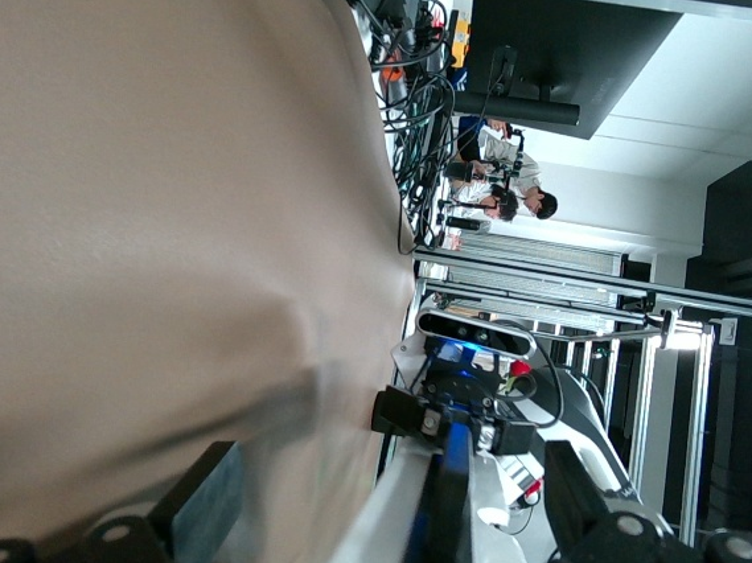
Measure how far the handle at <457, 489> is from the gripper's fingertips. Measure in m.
0.098
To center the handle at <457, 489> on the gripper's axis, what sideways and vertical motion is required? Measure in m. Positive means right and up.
(0.025, -0.057)
